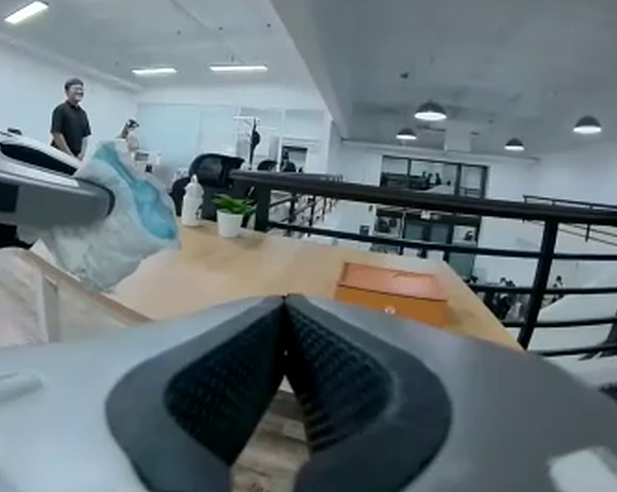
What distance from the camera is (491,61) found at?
4008 millimetres

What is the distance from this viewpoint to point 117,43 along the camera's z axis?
445.1cm

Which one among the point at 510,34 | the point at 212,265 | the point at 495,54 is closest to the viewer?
the point at 212,265

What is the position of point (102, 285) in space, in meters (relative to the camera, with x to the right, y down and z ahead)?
(-0.143, 0.036, 0.176)

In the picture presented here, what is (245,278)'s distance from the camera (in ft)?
2.600

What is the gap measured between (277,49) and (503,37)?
4.335 m

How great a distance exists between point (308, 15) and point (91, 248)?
216.8 centimetres

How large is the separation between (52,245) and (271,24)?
542.8cm

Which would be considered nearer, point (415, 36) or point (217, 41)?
point (415, 36)

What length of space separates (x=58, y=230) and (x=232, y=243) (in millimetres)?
936

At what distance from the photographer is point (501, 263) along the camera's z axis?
7.497 meters

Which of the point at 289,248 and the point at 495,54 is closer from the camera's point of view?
the point at 289,248

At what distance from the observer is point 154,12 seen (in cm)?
333.5

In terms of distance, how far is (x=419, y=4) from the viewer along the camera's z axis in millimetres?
2843

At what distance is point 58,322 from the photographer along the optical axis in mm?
678

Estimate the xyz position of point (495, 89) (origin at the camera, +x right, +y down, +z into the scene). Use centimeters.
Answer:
(428.2, -314.9, 495.2)

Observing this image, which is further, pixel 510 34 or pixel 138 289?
pixel 510 34

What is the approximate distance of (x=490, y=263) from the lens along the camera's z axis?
7.761 m

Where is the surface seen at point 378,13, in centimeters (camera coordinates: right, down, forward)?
(116.8, -339.1, 319.6)

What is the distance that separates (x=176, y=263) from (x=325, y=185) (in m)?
0.773

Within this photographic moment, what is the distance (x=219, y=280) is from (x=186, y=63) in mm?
6653

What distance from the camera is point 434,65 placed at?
4543 millimetres

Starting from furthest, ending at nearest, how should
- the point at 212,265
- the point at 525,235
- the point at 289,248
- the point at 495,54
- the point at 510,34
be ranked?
1. the point at 525,235
2. the point at 495,54
3. the point at 510,34
4. the point at 289,248
5. the point at 212,265
